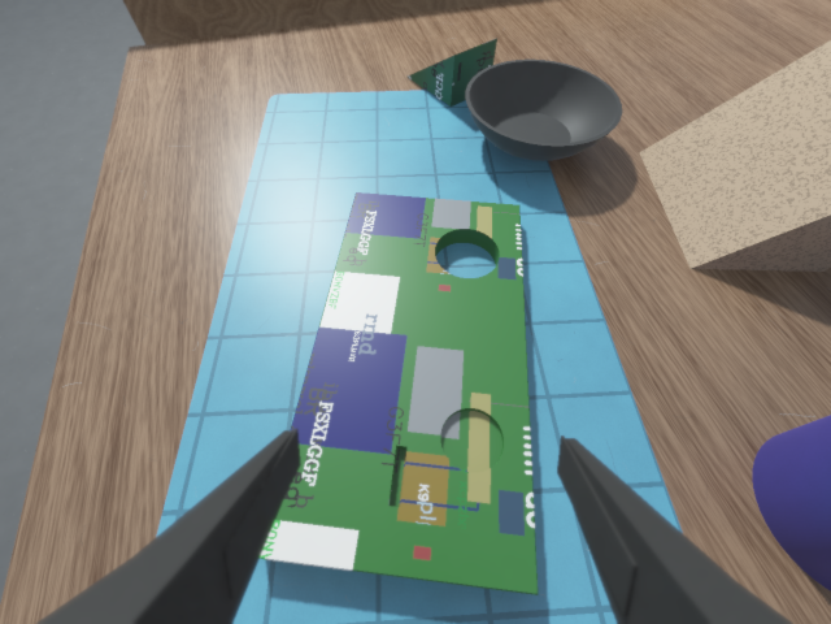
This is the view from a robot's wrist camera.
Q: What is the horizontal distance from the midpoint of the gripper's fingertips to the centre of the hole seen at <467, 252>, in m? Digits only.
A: 0.139
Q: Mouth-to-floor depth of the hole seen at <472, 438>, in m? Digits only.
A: 0.004
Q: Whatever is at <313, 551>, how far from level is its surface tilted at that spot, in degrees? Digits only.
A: 0
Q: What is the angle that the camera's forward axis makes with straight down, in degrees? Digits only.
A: 32
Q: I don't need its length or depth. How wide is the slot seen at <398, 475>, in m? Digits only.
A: 0.005
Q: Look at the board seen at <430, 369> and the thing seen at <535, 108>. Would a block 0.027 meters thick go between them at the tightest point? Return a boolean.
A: True
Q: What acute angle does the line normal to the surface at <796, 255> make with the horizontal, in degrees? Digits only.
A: 0
